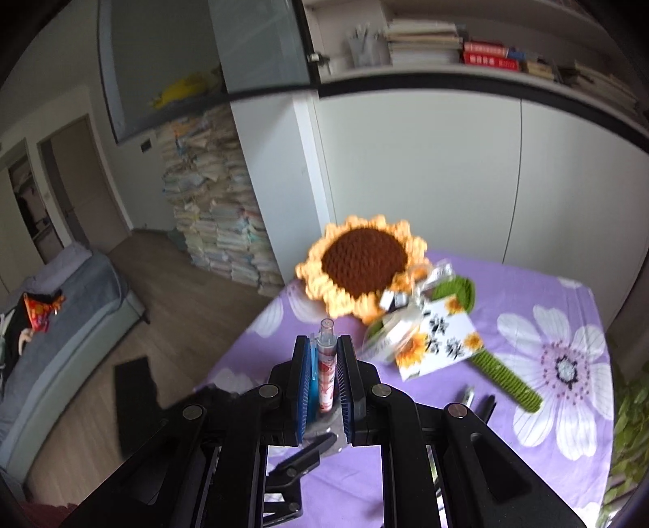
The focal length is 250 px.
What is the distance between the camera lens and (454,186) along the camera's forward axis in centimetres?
51.8

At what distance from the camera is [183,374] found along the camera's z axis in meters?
0.917

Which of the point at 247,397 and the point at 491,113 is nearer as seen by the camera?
the point at 247,397

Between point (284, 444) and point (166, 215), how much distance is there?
2.604 m

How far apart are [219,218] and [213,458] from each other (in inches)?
48.03

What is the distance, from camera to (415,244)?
37.2cm

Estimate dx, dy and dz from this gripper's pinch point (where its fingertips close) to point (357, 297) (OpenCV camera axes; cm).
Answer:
(4.8, -0.9, 21.4)

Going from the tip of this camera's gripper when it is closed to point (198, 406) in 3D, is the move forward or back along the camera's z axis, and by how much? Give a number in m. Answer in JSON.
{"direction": "back", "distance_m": 0.064}

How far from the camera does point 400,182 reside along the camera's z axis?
0.587m

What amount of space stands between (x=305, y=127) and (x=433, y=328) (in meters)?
0.567

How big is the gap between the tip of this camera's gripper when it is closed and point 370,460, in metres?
0.170

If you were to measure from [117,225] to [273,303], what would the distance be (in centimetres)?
371.6

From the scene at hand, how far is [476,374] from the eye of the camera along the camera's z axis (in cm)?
24.5

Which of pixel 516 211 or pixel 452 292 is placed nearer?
pixel 452 292

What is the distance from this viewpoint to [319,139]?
0.611m

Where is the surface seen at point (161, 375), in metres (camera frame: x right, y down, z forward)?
(-0.739, 0.447, 0.916)

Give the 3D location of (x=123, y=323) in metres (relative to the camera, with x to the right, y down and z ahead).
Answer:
(-1.102, 0.251, 1.048)

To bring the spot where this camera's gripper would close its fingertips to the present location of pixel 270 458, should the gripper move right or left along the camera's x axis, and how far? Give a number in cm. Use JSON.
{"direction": "left", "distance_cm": 5.7}

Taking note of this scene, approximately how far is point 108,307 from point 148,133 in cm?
150.0

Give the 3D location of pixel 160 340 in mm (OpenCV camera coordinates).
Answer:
(-852, 329, 1094)

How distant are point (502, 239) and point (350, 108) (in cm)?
51.3

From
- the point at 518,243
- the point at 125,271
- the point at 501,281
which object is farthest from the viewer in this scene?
the point at 125,271

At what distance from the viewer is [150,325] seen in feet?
3.927

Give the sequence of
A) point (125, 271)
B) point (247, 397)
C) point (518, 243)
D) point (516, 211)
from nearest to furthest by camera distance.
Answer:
point (247, 397)
point (516, 211)
point (518, 243)
point (125, 271)

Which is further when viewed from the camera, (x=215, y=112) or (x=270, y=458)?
(x=215, y=112)

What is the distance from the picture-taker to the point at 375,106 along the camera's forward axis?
1.590 ft

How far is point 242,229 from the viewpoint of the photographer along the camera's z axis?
3.546ft
